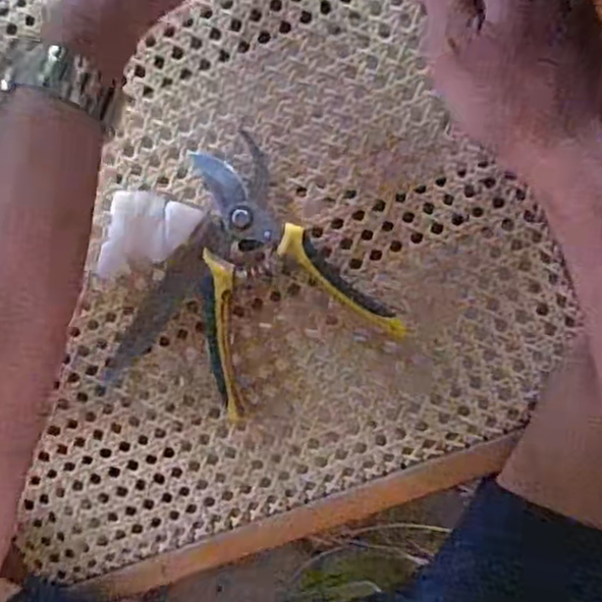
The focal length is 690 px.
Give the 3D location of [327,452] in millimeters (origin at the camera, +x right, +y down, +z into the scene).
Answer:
(20, 110, 497)

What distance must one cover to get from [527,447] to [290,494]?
6.71 inches

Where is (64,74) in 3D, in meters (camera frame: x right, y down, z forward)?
(-0.113, -0.108, 0.339)

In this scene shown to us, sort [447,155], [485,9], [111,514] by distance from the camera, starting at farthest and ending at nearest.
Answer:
[111,514]
[447,155]
[485,9]

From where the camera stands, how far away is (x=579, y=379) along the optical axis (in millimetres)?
422

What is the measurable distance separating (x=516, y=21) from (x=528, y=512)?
0.304 meters

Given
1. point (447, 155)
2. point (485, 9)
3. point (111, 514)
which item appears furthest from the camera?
point (111, 514)

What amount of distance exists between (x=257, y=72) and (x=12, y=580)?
1.363 feet

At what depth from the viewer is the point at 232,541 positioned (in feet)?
1.684

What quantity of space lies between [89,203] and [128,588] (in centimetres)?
32.3

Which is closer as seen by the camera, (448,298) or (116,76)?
(116,76)

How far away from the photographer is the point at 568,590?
0.418 meters

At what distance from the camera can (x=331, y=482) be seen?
1.633 feet

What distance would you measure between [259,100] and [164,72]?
2.77 inches

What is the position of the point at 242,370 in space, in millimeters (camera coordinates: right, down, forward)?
(-42, 51, 502)

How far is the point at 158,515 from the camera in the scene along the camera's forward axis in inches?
20.42

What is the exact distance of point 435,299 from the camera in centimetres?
48.0

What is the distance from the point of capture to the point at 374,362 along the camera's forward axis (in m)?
0.488

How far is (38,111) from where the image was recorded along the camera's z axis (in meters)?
0.333

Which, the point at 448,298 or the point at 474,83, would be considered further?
the point at 448,298

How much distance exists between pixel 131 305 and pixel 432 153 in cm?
23.9

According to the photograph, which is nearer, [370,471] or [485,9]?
[485,9]

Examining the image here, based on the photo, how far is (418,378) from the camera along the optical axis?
48.5cm
